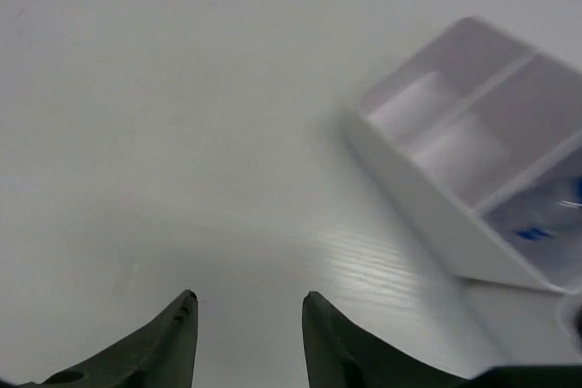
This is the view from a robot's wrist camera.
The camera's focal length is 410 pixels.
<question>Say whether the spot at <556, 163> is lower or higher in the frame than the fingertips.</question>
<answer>higher</answer>
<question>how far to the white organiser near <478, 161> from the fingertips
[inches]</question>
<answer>9.5 inches</answer>
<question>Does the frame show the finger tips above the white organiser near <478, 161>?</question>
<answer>no</answer>
